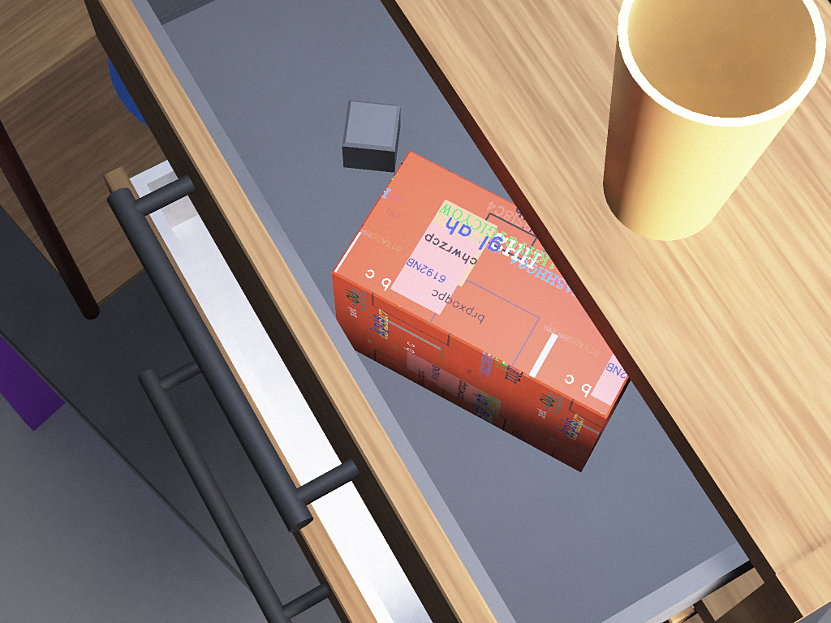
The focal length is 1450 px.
Question: Determine the physical width of the box at (x=476, y=312).
A. 0.122 metres
B. 0.055 metres
Answer: A

Question: I'd like to know the width of the block at (x=371, y=135).
A. 0.025 metres
B. 0.052 metres
Answer: A

Question: From where the camera stands, is the box at (x=476, y=312) or the block at (x=371, y=135) closer?
A. the box
B. the block
Answer: A

